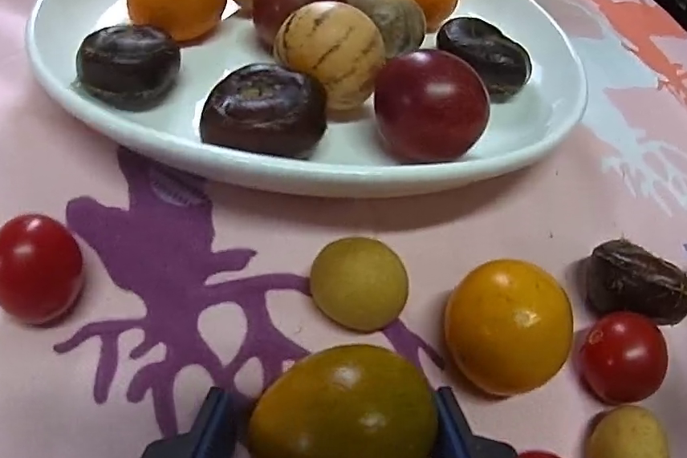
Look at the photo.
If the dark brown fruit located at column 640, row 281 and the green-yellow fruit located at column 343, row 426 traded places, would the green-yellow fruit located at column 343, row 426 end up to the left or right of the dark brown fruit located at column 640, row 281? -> right
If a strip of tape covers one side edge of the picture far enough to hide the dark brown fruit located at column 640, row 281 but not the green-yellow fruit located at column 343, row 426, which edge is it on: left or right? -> right
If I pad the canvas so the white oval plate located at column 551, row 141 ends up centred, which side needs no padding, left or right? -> left
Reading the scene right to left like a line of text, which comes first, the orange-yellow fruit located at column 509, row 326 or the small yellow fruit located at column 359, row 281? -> the orange-yellow fruit
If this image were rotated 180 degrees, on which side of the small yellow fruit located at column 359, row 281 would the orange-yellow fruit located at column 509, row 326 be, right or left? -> left
